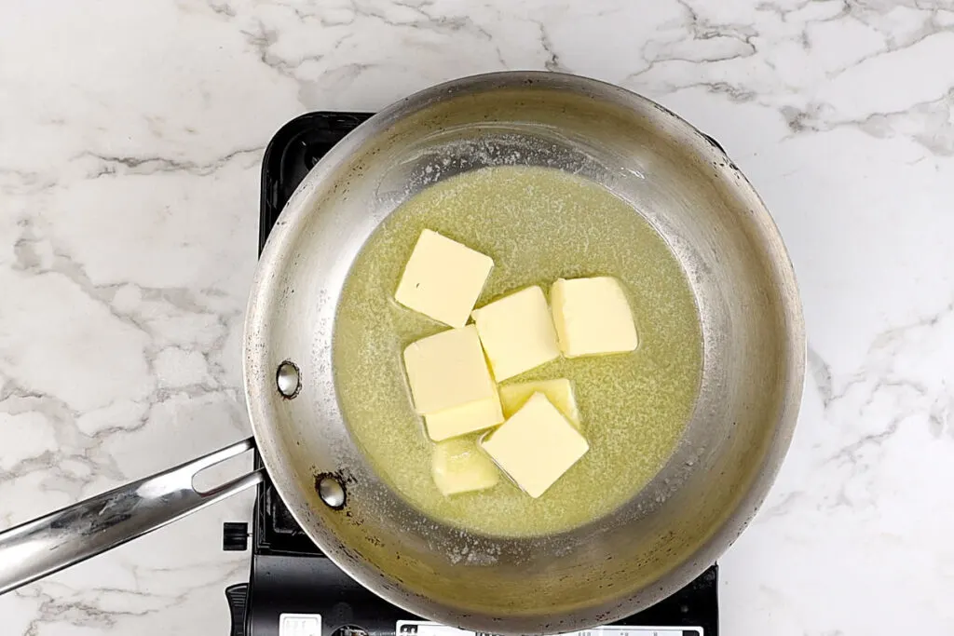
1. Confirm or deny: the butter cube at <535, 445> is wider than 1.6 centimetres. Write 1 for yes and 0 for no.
1
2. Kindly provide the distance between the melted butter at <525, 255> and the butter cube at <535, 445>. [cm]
approx. 9.2 centimetres
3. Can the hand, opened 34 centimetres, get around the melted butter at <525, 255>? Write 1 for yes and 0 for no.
1
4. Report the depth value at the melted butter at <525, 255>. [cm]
approx. 60.1 centimetres
